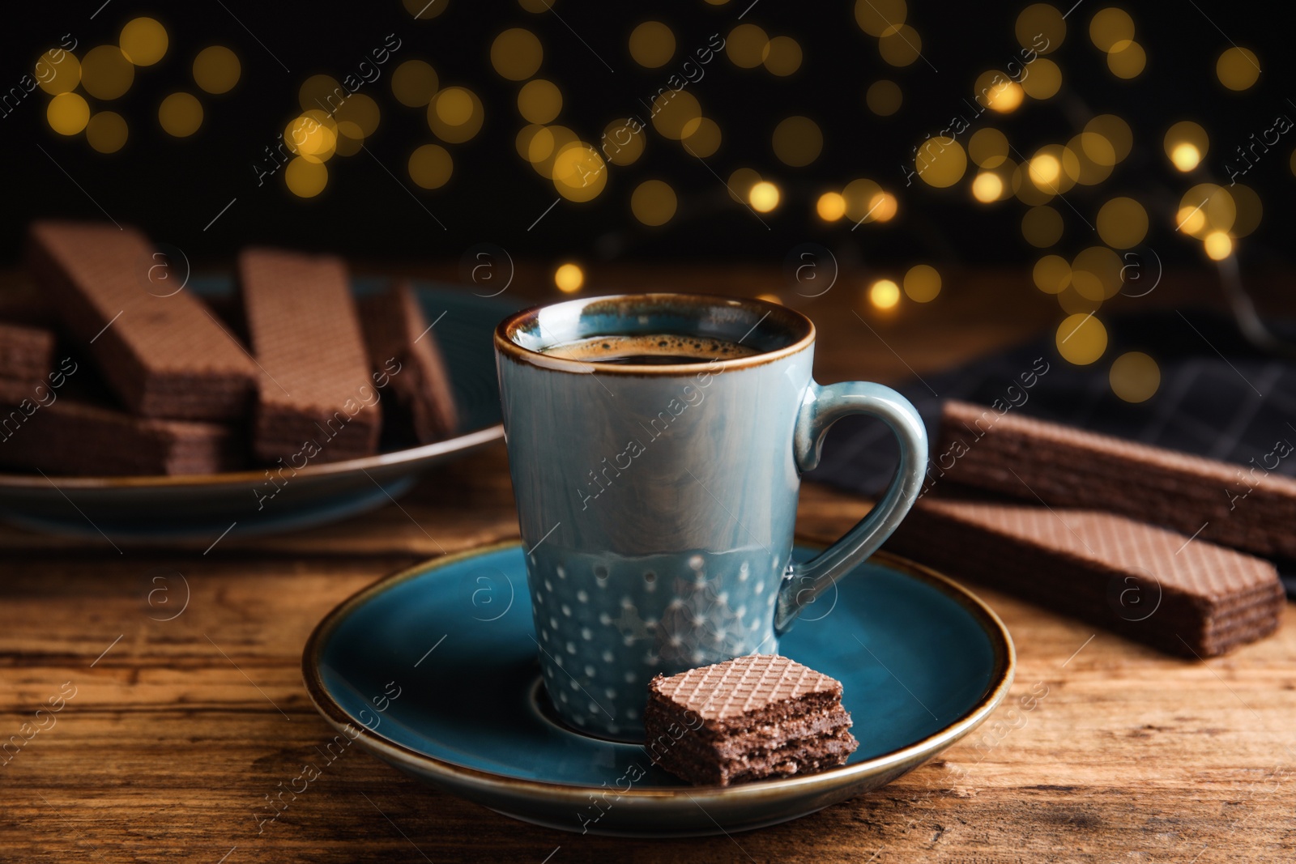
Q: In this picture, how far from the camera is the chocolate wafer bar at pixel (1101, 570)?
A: About 0.436 m.
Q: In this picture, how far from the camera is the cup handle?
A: About 0.374 m.
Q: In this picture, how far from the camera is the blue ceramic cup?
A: About 0.357 m.
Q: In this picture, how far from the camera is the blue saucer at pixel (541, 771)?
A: About 0.353 m.
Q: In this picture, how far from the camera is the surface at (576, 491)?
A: About 0.360 m.
